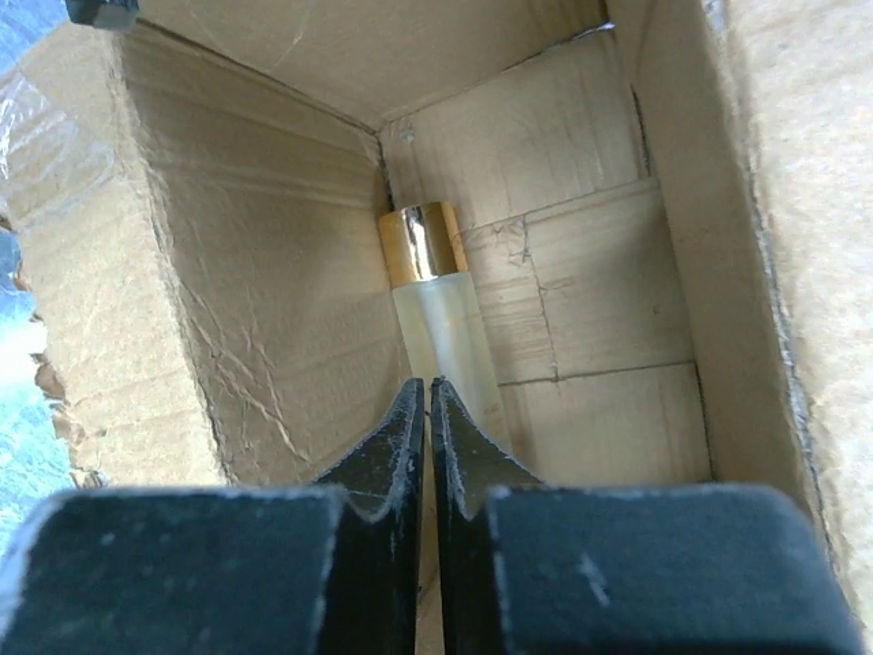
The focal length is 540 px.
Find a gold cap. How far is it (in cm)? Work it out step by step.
Location: (423, 246)
Endpoints: (383, 252), (459, 234)
Span in pixels = √((459 − 383)² + (252 − 234)²) = 78 px
Real span ≈ 4.1 cm
Distance = focal length × real span ÷ span in pixels = 540 × 4.1 ÷ 78 = 28.4 cm
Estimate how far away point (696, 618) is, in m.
0.030
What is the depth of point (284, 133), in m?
0.221
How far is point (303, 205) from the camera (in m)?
0.227
